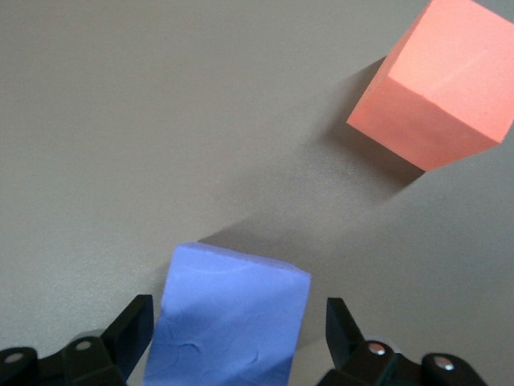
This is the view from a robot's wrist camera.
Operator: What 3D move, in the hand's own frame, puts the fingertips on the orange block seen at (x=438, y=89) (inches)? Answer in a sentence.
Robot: The orange block seen at (x=438, y=89) is 3.7 inches right, 4.5 inches up and 0.4 inches back.
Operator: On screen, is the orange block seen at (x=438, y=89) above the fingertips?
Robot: Yes.
